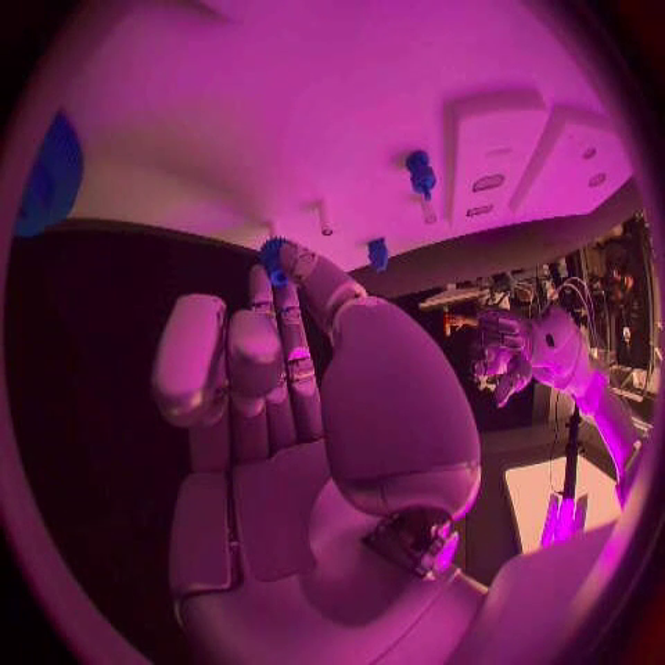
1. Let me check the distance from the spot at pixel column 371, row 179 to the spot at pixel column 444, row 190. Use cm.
~5.7 centimetres
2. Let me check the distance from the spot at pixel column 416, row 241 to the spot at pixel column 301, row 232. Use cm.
~13.4 centimetres
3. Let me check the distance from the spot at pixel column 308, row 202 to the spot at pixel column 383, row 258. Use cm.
~9.4 centimetres
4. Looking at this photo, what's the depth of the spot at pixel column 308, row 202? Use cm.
~11.2 centimetres
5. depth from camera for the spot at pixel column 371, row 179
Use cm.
~9.7 centimetres
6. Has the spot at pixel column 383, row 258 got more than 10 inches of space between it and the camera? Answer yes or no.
no
